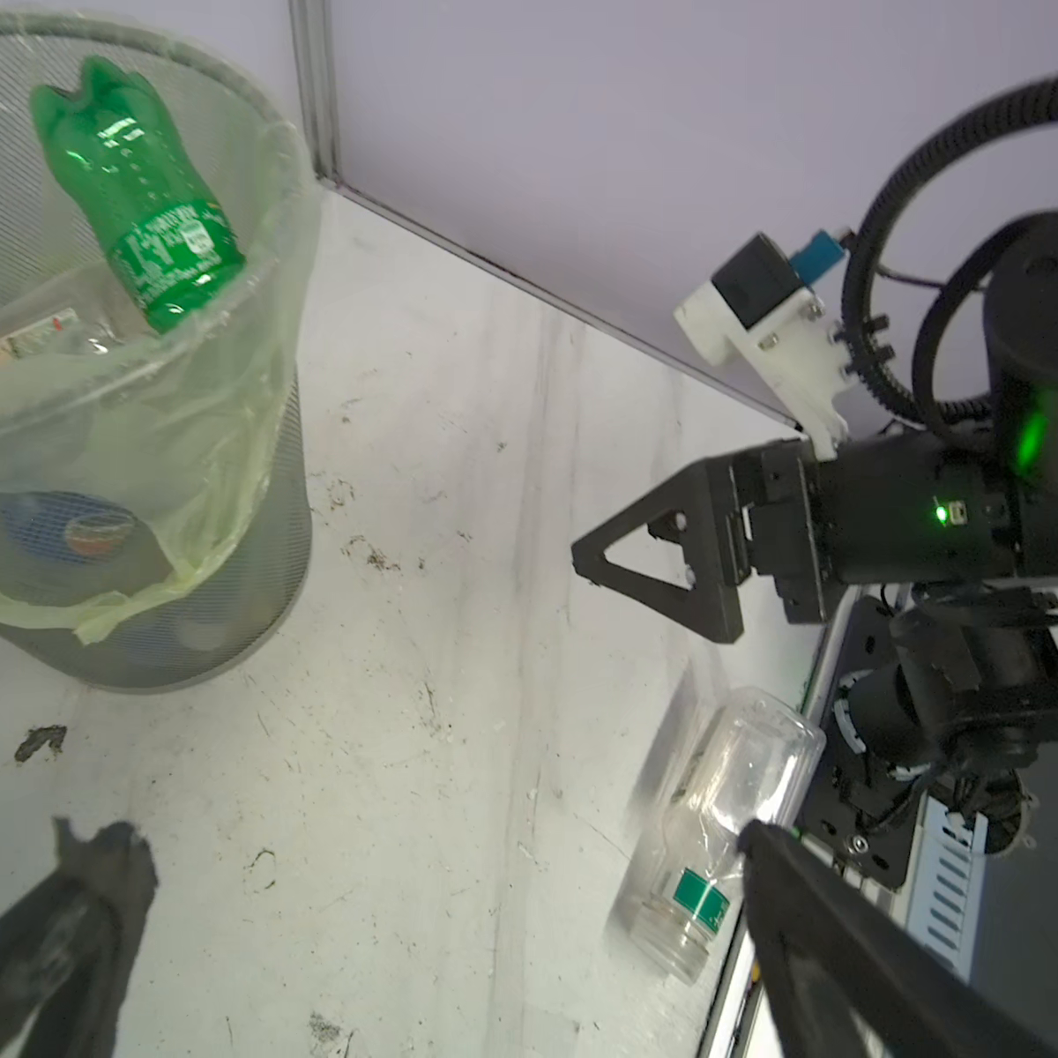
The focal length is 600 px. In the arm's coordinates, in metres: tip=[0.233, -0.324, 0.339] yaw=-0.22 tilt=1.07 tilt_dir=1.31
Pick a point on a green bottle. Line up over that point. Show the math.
Green bottle: at (115, 156)
Where the gripper would land: (415, 930)
Error right in the image ≈ -0.149 m
Error up in the image ≈ 0.270 m
Image right, in the arm's axes = (cos(yaw), sin(yaw)) = (cos(-0.22), sin(-0.22)) = (0.976, -0.218)
Image up, in the arm's axes = (-sin(yaw), cos(yaw)) = (0.218, 0.976)
Move = error right × image right + error up × image up = -0.149 × (0.976, -0.218) + 0.270 × (0.218, 0.976) = (-0.087, 0.296) m
New position = tip + move = (0.233, -0.324) + (-0.087, 0.296) = (0.146, -0.028) m
Length of the move = √((-0.087)² + 0.296²) = 0.309 m
Lined up to begin with (within 0.02 m)? 0.309 ≥ 0.02, so no
